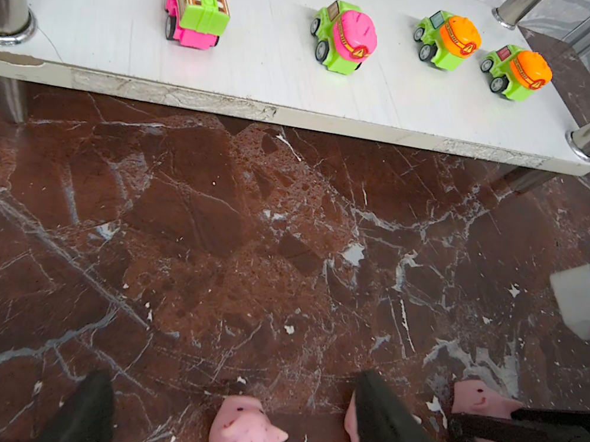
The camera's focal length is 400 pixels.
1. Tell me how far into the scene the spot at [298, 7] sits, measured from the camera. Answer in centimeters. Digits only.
28.9
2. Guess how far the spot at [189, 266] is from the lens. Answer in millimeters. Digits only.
239
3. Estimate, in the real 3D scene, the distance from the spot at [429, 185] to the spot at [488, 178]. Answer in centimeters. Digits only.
8.8
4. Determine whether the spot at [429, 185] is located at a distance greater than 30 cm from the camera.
yes
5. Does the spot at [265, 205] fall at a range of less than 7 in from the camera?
no
